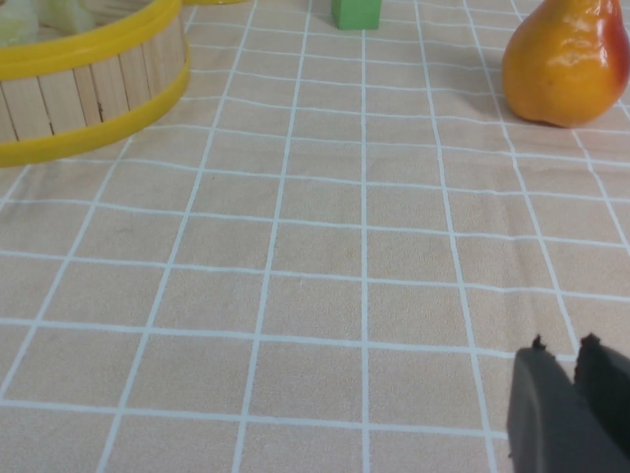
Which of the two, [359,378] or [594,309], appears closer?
[359,378]

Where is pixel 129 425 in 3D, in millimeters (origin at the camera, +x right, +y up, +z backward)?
(-73, -75, -235)

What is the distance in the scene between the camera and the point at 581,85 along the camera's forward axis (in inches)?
15.37

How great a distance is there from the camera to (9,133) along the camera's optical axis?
34.0 centimetres

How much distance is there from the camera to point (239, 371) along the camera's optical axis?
257 mm

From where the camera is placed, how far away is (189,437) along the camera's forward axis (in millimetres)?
233

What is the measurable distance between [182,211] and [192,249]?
3.2 centimetres

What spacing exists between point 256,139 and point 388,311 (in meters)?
0.161

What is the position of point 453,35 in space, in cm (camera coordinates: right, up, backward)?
(12.3, 17.7, -52.8)

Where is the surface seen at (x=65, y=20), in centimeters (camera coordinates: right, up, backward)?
(-17.8, 15.3, -42.6)

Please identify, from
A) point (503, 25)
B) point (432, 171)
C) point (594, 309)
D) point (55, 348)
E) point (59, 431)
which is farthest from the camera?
point (503, 25)

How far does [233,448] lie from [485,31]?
17.52 inches

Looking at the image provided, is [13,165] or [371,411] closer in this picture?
[371,411]

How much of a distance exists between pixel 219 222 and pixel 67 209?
84mm

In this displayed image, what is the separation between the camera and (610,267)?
317 mm

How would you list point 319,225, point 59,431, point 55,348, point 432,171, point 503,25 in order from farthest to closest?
point 503,25 > point 432,171 > point 319,225 > point 55,348 > point 59,431

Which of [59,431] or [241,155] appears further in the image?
[241,155]

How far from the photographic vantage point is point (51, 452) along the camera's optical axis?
225 millimetres

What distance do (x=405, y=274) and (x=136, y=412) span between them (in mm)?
145

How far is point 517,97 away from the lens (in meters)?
0.414

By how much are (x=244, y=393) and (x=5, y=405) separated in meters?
0.095

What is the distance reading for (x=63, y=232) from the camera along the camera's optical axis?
315 mm

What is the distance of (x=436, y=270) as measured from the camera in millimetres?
309
